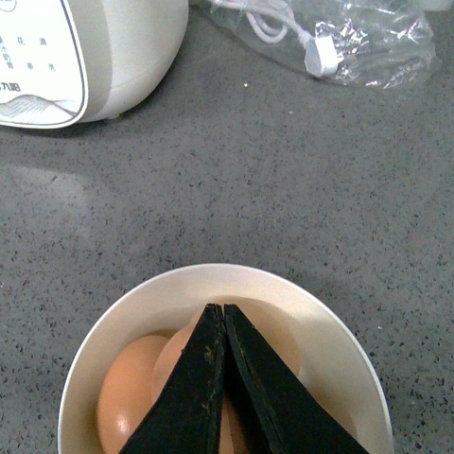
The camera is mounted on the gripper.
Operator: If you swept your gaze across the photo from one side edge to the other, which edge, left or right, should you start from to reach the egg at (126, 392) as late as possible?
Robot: Right
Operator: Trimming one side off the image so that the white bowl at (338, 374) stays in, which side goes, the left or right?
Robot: Left
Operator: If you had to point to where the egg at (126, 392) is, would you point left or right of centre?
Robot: Left
